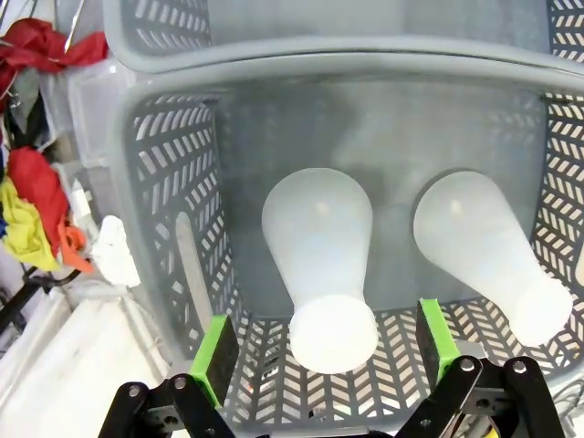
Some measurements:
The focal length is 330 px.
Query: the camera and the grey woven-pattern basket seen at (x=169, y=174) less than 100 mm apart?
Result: Nope
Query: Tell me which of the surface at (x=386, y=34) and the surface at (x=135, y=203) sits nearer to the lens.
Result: The surface at (x=135, y=203)
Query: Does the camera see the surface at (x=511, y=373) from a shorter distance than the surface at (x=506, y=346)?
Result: Yep
